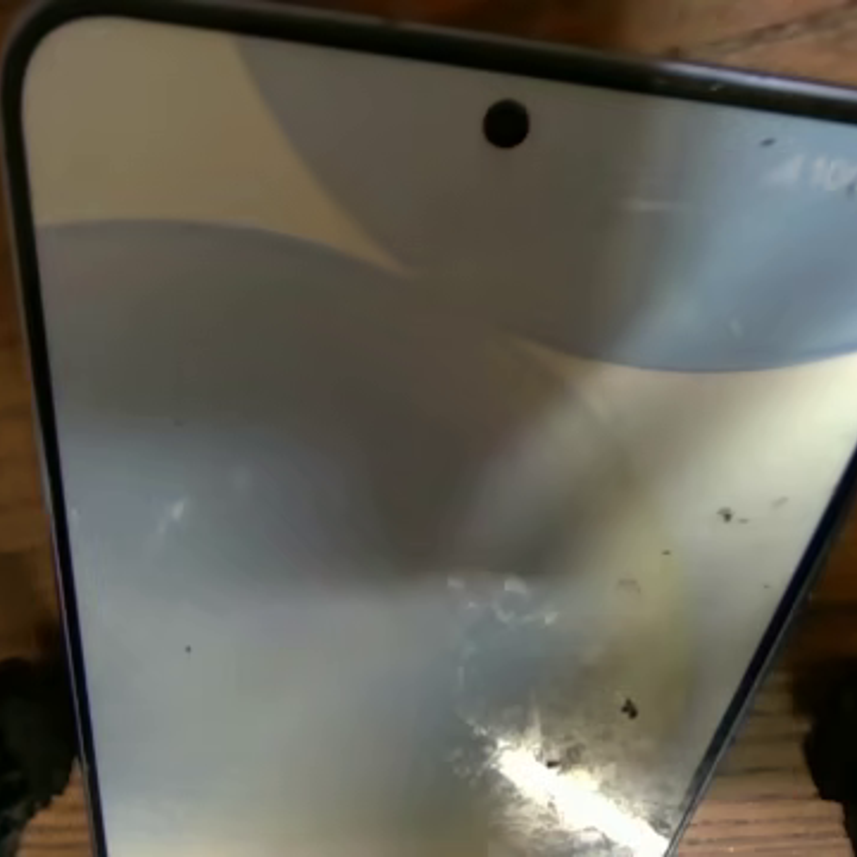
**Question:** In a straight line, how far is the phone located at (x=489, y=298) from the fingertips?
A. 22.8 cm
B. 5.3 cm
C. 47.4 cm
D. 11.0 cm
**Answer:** B

